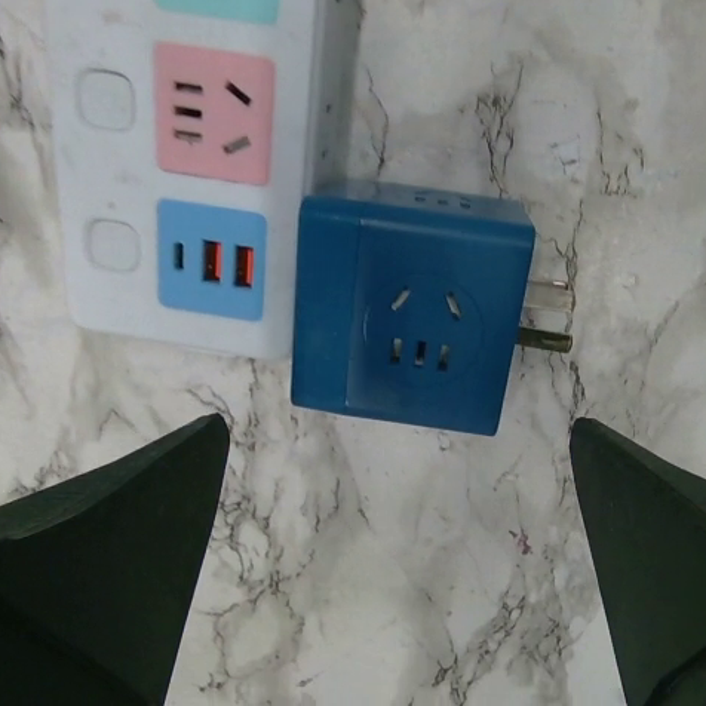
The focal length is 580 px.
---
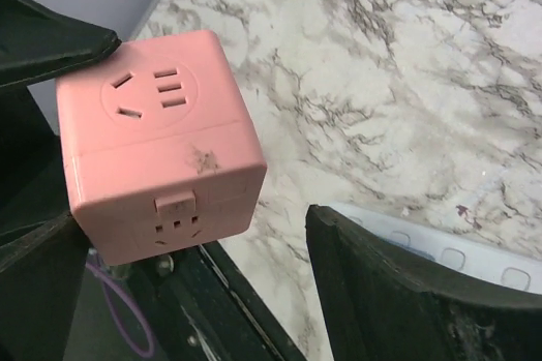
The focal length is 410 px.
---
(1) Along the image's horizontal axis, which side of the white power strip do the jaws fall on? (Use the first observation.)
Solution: Right.
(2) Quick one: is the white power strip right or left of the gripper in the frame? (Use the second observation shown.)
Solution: Right.
